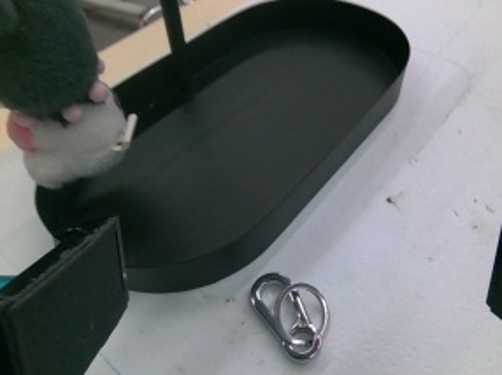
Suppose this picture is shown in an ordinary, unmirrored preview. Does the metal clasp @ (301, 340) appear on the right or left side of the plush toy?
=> right
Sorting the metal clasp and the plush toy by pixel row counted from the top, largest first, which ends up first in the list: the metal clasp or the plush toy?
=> the metal clasp
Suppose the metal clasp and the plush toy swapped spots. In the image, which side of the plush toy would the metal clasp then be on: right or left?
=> left
